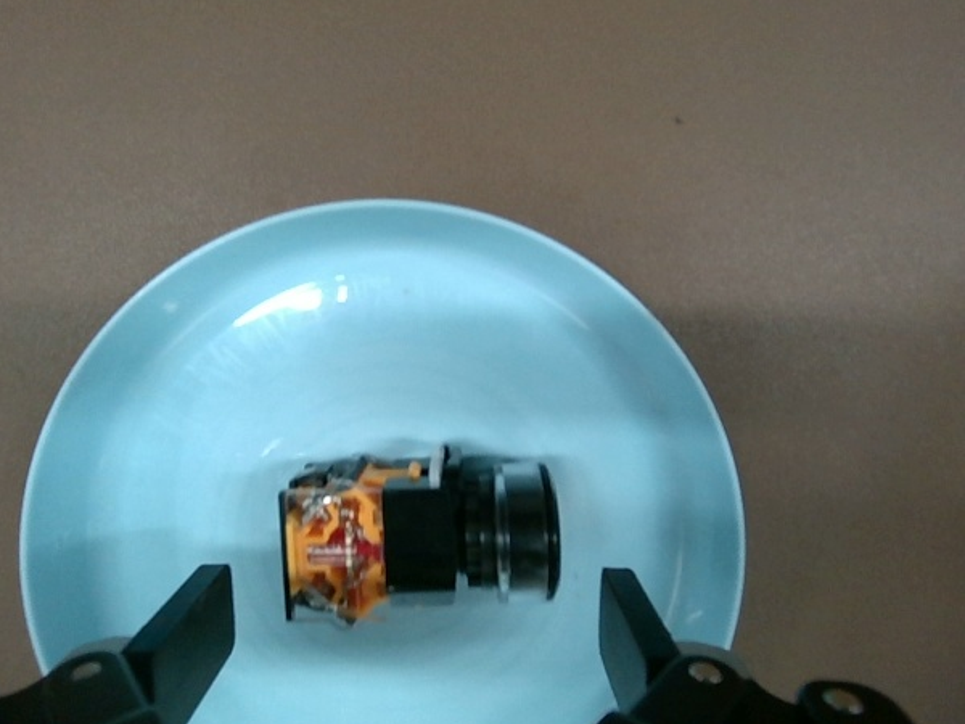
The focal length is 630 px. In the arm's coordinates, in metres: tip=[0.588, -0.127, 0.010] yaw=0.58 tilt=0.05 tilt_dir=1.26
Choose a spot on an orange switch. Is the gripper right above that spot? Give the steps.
Orange switch: at (420, 538)
Going straight down, the gripper lands at: (416, 603)
Offset right in the image: about 0.002 m
Offset up in the image: about 0.023 m
Image right, in the arm's axes = (cos(yaw), sin(yaw)) = (cos(0.58), sin(0.58)) = (0.836, 0.548)
Image up, in the arm's axes = (-sin(yaw), cos(yaw)) = (-0.548, 0.836)
Move = offset right * image right + offset up * image up = 0.002 * (0.836, 0.548) + 0.023 * (-0.548, 0.836) = (-0.011, 0.020) m
Target = tip + move = (0.588, -0.127) + (-0.011, 0.020) = (0.577, -0.107) m
Distance to move = sqrt((-0.011)^2 + 0.020^2) = 0.023 m
Lined up (within 0.02 m)? 0.023 >= 0.02, so no
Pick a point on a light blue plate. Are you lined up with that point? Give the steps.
Light blue plate: at (386, 296)
Going straight down, the gripper lands at: (416, 603)
Offset right in the image: about -0.006 m
Offset up in the image: about 0.082 m
Image right, in the arm's axes = (cos(yaw), sin(yaw)) = (cos(0.58), sin(0.58)) = (0.836, 0.548)
Image up, in the arm's axes = (-sin(yaw), cos(yaw)) = (-0.548, 0.836)
Move = offset right * image right + offset up * image up = -0.006 * (0.836, 0.548) + 0.082 * (-0.548, 0.836) = (-0.050, 0.065) m
Target = tip + move = (0.588, -0.127) + (-0.050, 0.065) = (0.538, -0.062) m
Distance to move = sqrt((-0.050)^2 + 0.065^2) = 0.082 m
Lined up (within 0.02 m)? 0.082 >= 0.02, so no
